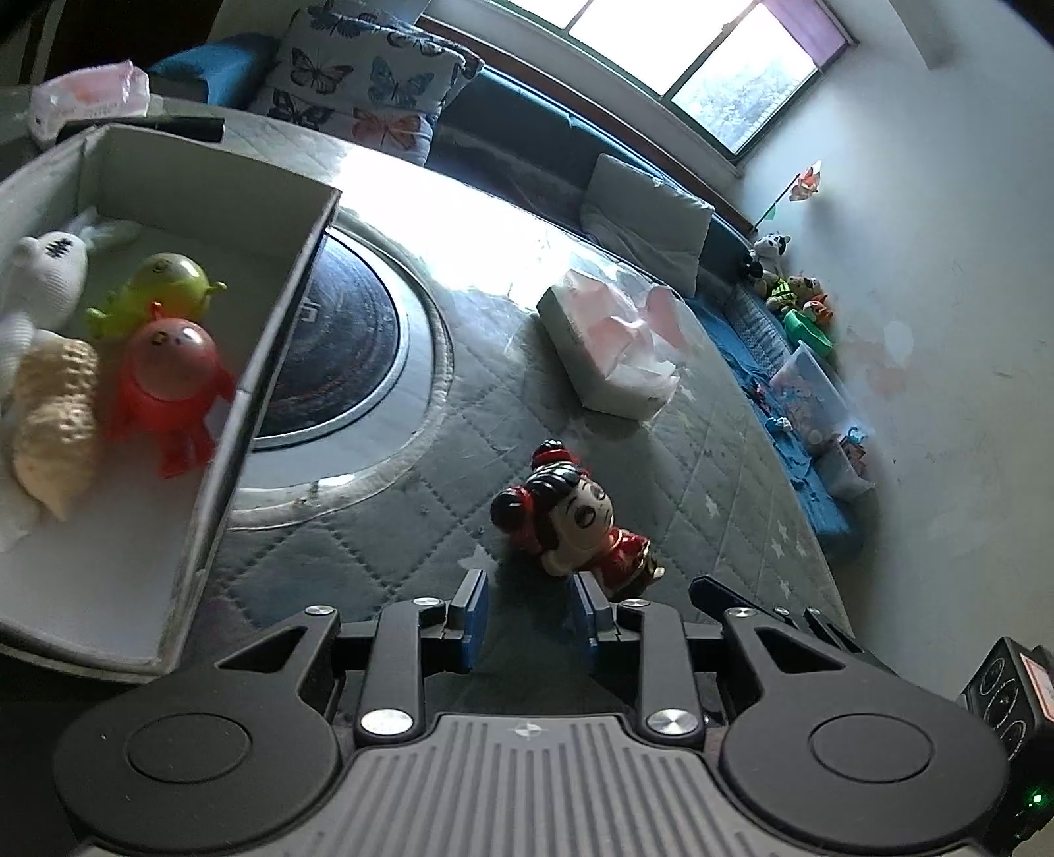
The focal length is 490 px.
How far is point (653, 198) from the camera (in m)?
1.735
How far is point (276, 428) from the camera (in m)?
0.220
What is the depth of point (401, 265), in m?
0.362
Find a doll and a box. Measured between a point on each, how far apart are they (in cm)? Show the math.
Doll: pixel (558, 516), depth ≈ 22.8 cm
Box: pixel (130, 540), depth ≈ 14.2 cm
Gap across the image ≈ 16.9 cm
Depth gap = 22.8 − 14.2 = 8.6 cm
Total distance = √(gap across the image² + depth gap²) = √(16.9² + 8.6²) = 19.0 cm
